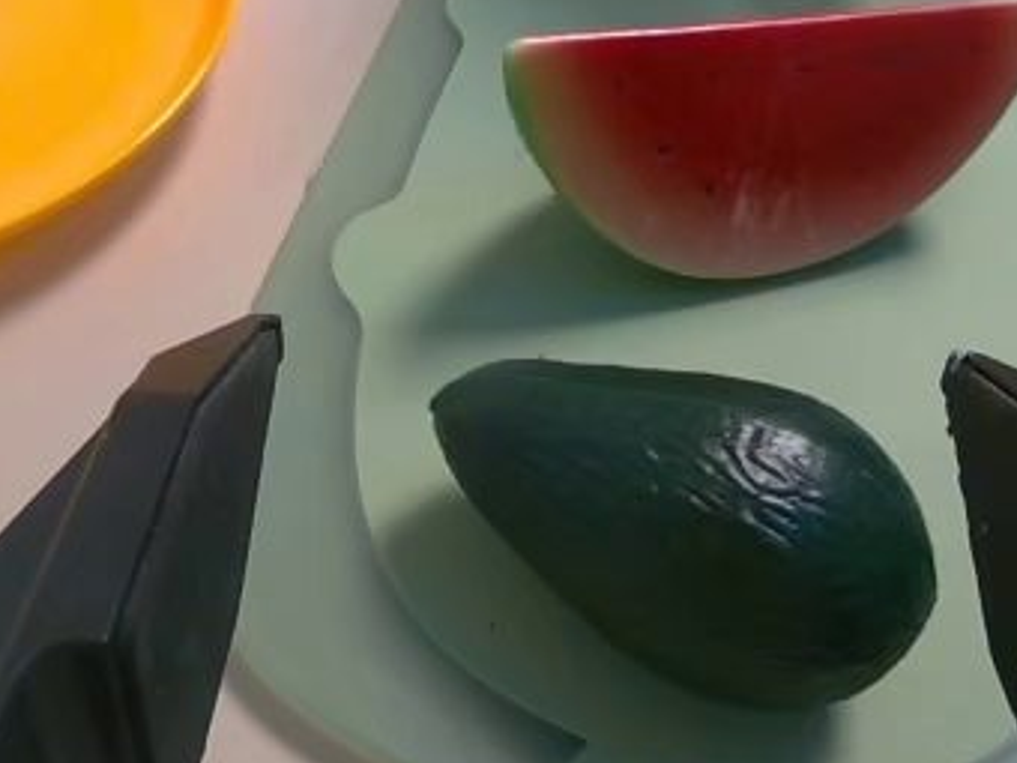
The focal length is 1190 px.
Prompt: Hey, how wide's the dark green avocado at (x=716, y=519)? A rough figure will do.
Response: 5 centimeters

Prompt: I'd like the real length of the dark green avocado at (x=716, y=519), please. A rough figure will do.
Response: 9 centimeters

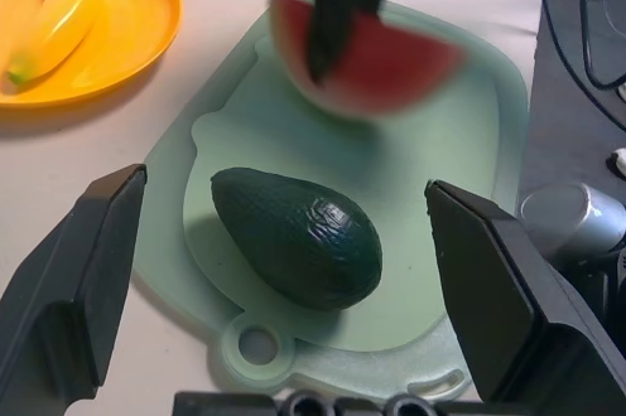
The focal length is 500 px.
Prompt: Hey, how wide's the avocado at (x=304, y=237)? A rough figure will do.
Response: 5 centimeters

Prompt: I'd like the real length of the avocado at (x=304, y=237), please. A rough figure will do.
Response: 9 centimeters

